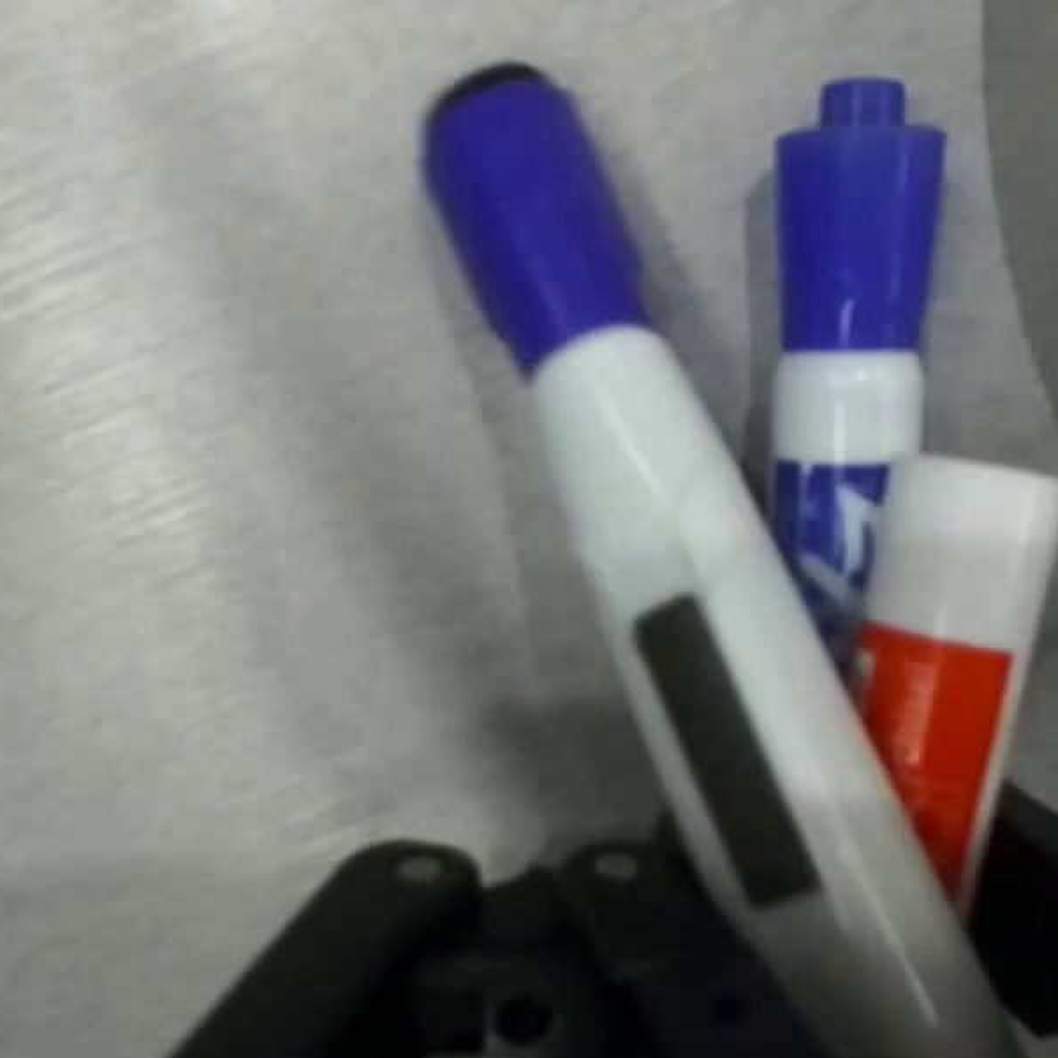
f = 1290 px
Operator: Quick question, how long is the blue-capped marker at x=859, y=164, in mm? Number only.
Robot: 58
Operator: What's the minimum gripper opening that fits around the blue-capped marker at x=859, y=164, in mm? Number only.
Robot: 15
